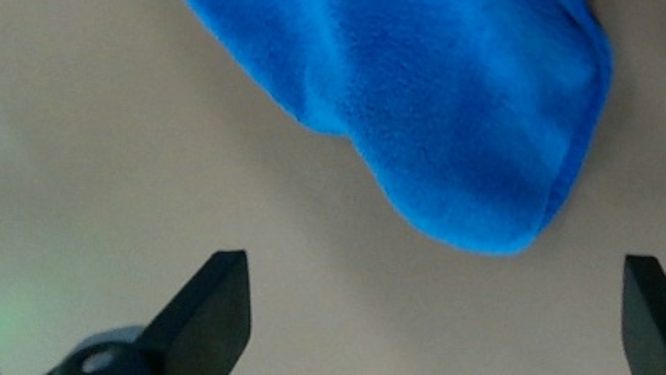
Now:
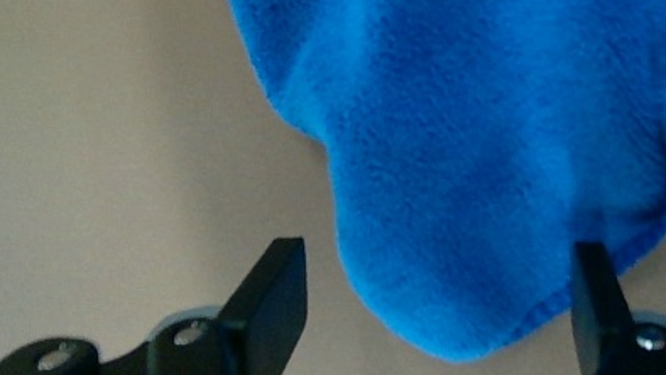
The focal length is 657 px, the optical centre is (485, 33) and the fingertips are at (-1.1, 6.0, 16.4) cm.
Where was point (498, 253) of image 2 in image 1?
[508, 156]
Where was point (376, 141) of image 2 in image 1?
[376, 111]
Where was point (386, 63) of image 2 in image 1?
[357, 53]
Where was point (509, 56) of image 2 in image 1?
[443, 8]
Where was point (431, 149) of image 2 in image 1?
[420, 100]
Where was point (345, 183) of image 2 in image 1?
[370, 151]
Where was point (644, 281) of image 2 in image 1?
[620, 129]
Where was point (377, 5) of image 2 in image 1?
[332, 16]
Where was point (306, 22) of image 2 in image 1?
[300, 54]
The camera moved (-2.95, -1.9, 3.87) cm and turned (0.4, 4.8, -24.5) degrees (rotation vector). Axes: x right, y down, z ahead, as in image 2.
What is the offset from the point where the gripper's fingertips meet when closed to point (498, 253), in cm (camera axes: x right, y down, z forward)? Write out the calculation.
Match in image 1: (508, 156)
Lens distortion: small
With the camera's turn undone = (508, 156) rotated by (-0.4, -4.8, 24.5) degrees = (400, 148)
Disparity in y = 148 - 253 = -105 px
Pixels from centre = 148 - 33 = 115 px
Depth = (focal length * move down - pixels from centre * move ahead) / disparity = (657 * (-1.9) - 115 * 3.87) / (-105) = (-1248.3 - 445.05) / (-105) = -1693.35 / (-105) = 16.1 cm
Right of the camera = (x - centre x) * depth / focal length = (498 - 485) * 16.1 / 657 = 0.3 cm
Down from the camera = (y - centre y) * depth / focal length = (253 - 33) * 16.1 / 657 = 5.4 cm
From the fingertips = (right, down, depth) - fingertips = (0.3, 5.4, 16.1) - (-1.1, 6.0, 16.4) = (1.4, -0.6, -0.3) cm
Between the fingers? yes
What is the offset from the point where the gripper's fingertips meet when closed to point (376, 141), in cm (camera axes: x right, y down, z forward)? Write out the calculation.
Match in image 1: (376, 111)
Lens distortion: small
With the camera's turn undone = (376, 111) rotated by (-0.4, -4.8, 24.5) degrees = (296, 52)
Disparity in y = 52 - 141 = -89 px
Pixels from centre = 52 - 33 = 19 px
Depth = (focal length * move down - pixels from centre * move ahead) / disparity = (657 * (-1.9) - 19 * 3.87) / (-89) = (-1248.3 - 73.53) / (-89) = -1321.83 / (-89) = 14.9 cm
Right of the camera = (x - centre x) * depth / focal length = (376 - 485) * 14.9 / 657 = -2.5 cm
Down from the camera = (y - centre y) * depth / focal length = (141 - 33) * 14.9 / 657 = 2.4 cm
From the fingertips = (right, down, depth) - fingertips = (-2.5, 2.4, 14.9) - (-1.1, 6.0, 16.4) = (-1.4, -3.6, -1.5) cm
Between the fingers? no
